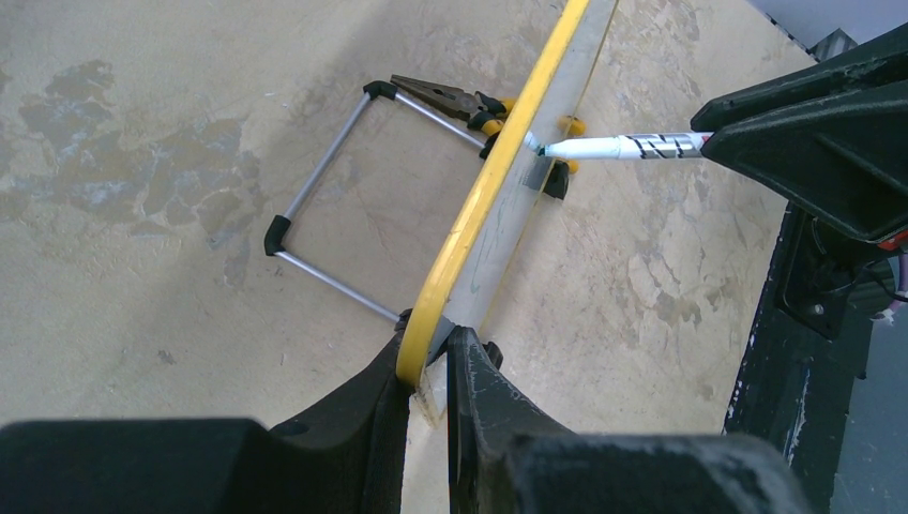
Q: What is the projected distance from the fingertips to the white plastic marker located at (635, 145) along the approach direction? I need it in m.
A: 0.071 metres or so.
Q: Sighting down the gripper, is the white plastic marker located at (635, 145) within 0.036 metres of that line? Yes or no?
A: No
